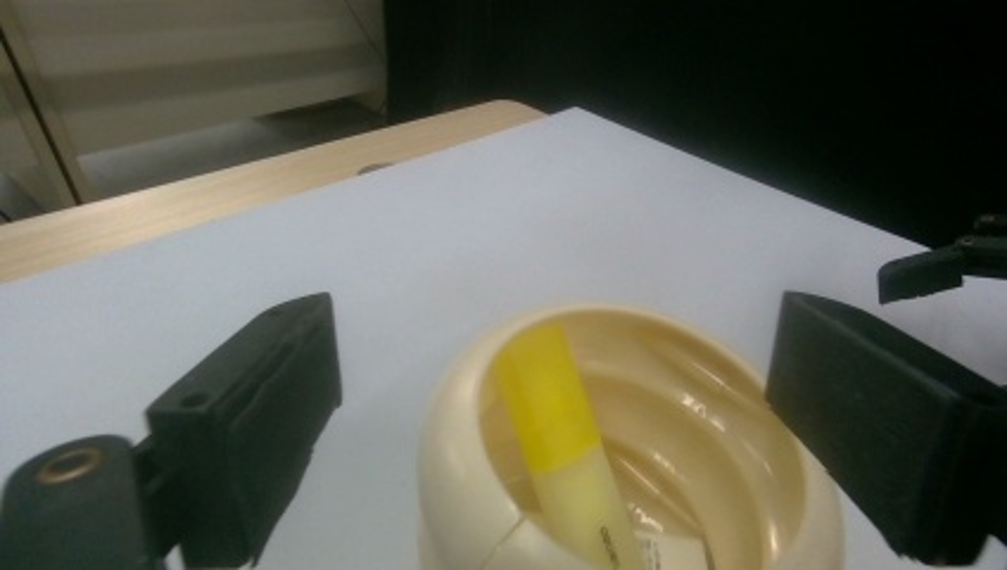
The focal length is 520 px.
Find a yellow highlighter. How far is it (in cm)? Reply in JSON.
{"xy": [540, 385], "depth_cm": 14.7}
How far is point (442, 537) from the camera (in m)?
0.11
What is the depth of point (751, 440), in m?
0.15
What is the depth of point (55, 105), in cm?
113.1
